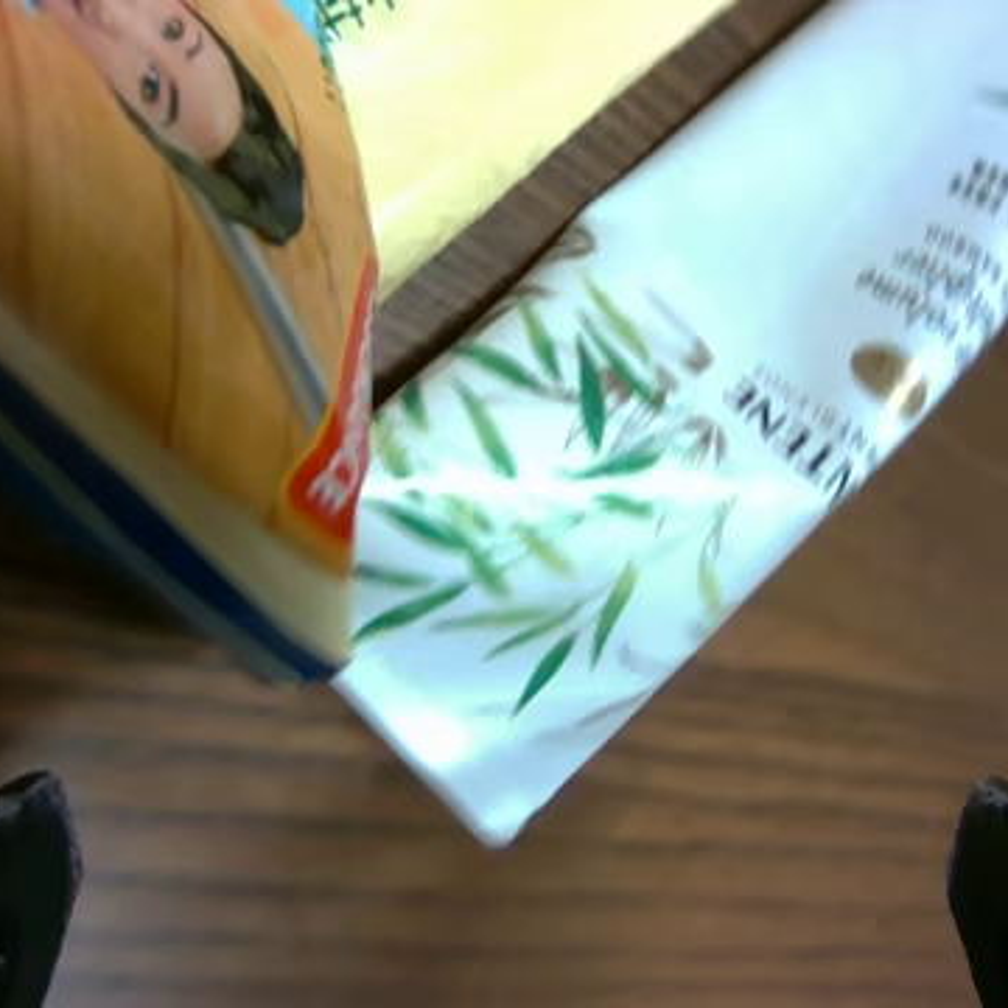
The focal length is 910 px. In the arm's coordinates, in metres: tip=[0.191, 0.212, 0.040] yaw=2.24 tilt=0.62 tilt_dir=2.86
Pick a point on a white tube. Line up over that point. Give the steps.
White tube: pixel (746, 446)
Going straight down, the gripper lands at: (378, 729)
Offset right in the image ~ 0.047 m
Offset up in the image ~ 0.040 m
Image right, in the arm's axes = (cos(yaw), sin(yaw)) = (cos(2.24), sin(2.24)) = (-0.620, 0.784)
Image up, in the arm's axes = (-sin(yaw), cos(yaw)) = (-0.784, -0.620)
Move = offset right * image right + offset up * image up = 0.047 * (-0.620, 0.784) + 0.040 * (-0.784, -0.620) = (-0.060, 0.012) m
Goal = tip + move = (0.191, 0.212) + (-0.060, 0.012) = (0.131, 0.224) m
Distance to move = sqrt((-0.060)**2 + 0.012**2) = 0.061 m
Lined up already (within 0.02 m)? 0.061 >= 0.02, so no
